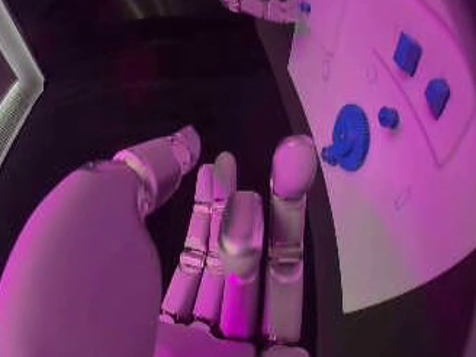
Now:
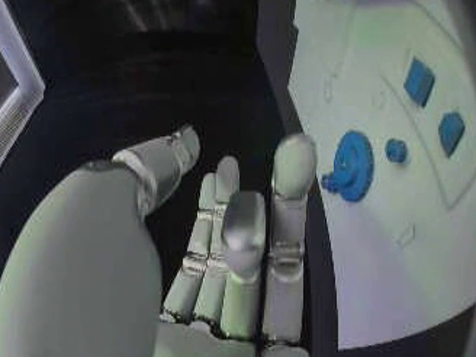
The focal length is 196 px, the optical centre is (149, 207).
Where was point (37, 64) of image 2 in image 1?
[35, 58]
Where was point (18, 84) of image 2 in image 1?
[17, 79]
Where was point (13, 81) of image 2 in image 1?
[13, 76]
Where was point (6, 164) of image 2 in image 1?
[8, 159]
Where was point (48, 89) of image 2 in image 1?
[48, 82]
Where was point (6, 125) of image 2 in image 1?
[7, 121]
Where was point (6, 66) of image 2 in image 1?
[5, 61]
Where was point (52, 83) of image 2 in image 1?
[52, 76]
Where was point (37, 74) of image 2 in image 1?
[35, 68]
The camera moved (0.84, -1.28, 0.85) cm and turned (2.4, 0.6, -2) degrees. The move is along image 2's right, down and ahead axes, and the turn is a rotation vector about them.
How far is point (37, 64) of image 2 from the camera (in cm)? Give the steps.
Match in image 1: (35, 58)
Lens distortion: too large to triangulate
Depth by eye ≈ 131.6 cm
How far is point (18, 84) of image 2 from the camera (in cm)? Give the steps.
Match in image 1: (17, 79)
Lens distortion: too large to triangulate
Depth by eye ≈ 121.0 cm
